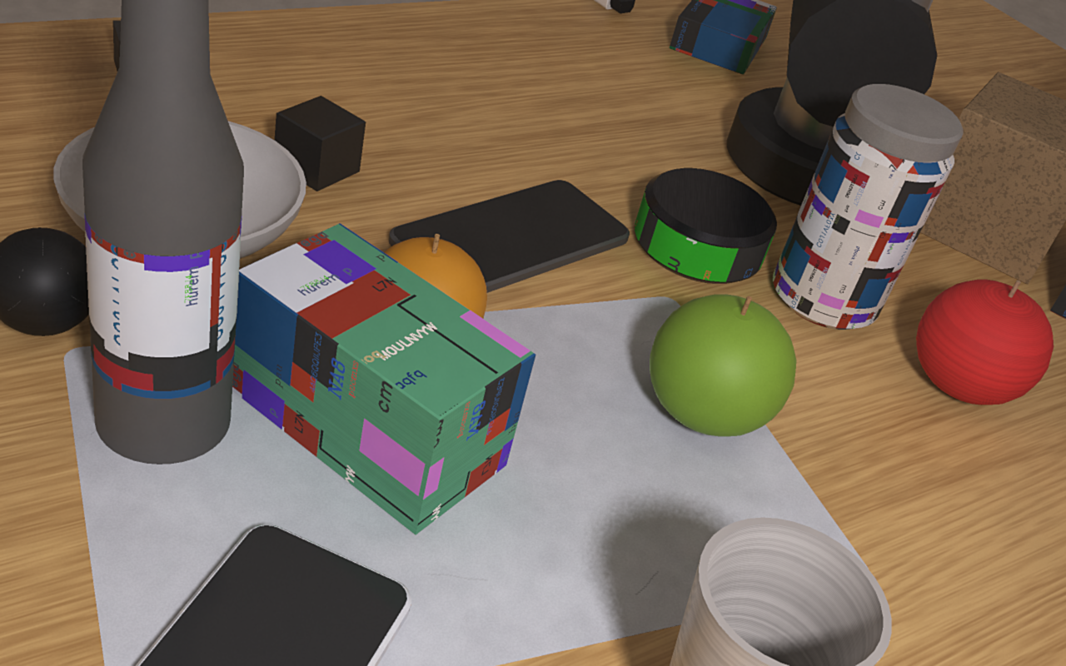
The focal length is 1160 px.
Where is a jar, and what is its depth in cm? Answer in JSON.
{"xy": [866, 206], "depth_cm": 64.3}
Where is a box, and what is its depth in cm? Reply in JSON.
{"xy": [378, 373], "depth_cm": 48.1}
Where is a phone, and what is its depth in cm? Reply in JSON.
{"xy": [523, 231], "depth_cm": 70.0}
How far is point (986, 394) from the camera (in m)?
0.64
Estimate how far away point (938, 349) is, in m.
0.65
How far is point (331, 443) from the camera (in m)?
0.52
